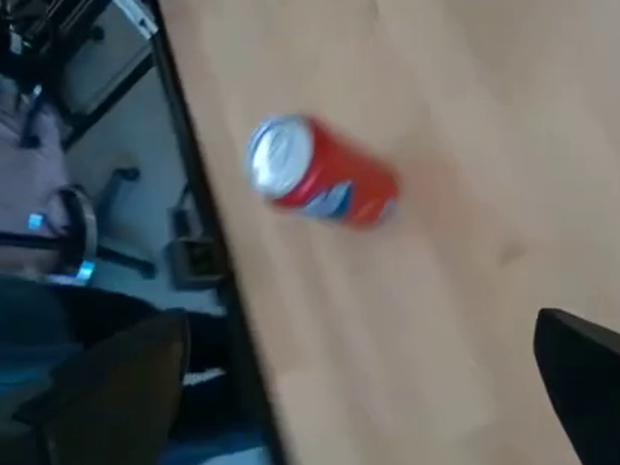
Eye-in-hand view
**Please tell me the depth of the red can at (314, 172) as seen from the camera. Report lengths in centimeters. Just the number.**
29.9

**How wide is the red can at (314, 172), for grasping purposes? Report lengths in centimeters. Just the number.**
5.4

